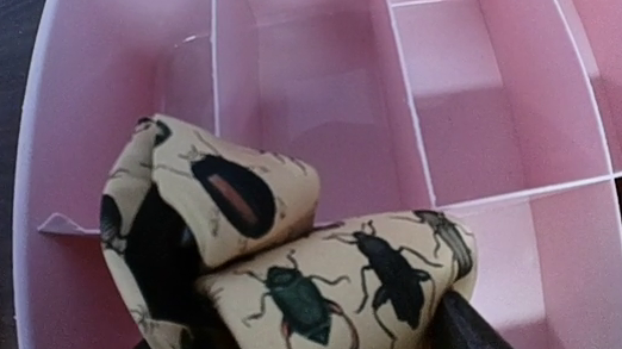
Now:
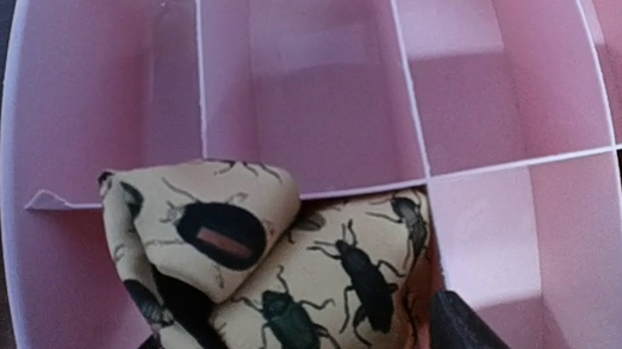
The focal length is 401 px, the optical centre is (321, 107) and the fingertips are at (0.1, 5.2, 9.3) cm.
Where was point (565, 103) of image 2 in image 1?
[563, 134]
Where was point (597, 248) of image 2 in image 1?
[599, 273]
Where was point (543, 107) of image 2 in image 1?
[543, 139]
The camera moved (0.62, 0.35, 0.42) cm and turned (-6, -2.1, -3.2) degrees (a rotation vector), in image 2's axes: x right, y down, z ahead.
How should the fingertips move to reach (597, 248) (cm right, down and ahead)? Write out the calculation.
In image 1: (599, 273)
Lens distortion: too large to triangulate
Depth by eye ~ 10.6 cm
Right of the camera ~ 9.2 cm
Down from the camera ~ 4.7 cm
From the fingertips = (right, down, depth) - fingertips = (9.2, 4.7, 10.6) - (0.1, 5.2, 9.3) = (9.1, -0.5, 1.3) cm
Between the fingers? no
